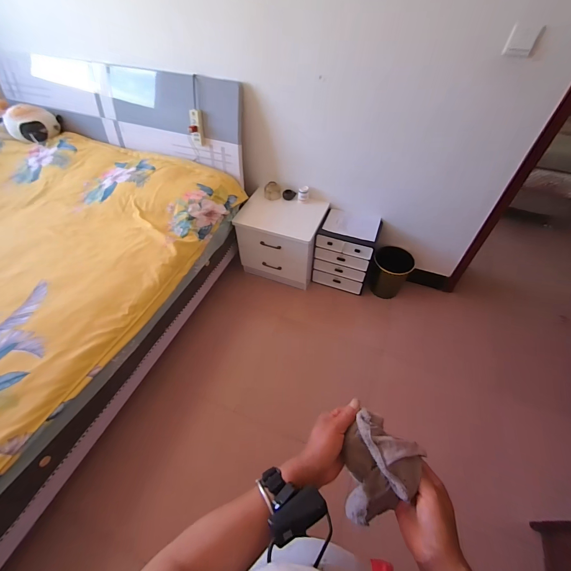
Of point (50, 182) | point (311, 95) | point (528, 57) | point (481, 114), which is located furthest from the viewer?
point (50, 182)

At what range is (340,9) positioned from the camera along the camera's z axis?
4.304ft

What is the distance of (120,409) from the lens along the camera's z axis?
132.7cm

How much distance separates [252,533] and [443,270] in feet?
5.810

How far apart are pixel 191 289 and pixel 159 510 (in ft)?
3.268

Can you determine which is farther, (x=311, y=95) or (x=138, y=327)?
(x=311, y=95)

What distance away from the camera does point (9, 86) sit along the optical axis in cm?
194.8

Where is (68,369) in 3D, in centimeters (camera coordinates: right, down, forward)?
(-75.3, 29.1, 101.4)

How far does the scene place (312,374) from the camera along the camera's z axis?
1.848 metres

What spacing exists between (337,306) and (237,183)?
1037 mm

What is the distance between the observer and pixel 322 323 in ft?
6.785

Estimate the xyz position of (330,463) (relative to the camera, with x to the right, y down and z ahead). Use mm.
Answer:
(63, 250, 410)

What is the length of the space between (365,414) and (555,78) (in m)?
1.403

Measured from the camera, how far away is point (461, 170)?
4.594 ft

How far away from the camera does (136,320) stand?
1.189 m

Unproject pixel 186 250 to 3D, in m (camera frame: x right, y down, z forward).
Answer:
(-0.483, -0.172, 1.426)

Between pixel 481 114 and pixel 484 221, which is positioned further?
pixel 484 221

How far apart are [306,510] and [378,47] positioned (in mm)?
1732

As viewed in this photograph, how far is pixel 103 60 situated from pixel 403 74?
69.80 inches

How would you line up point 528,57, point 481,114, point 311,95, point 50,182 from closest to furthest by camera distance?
1. point 528,57
2. point 481,114
3. point 311,95
4. point 50,182

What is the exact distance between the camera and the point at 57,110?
1.902 m

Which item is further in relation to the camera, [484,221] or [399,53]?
[484,221]

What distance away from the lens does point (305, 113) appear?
1.626 m
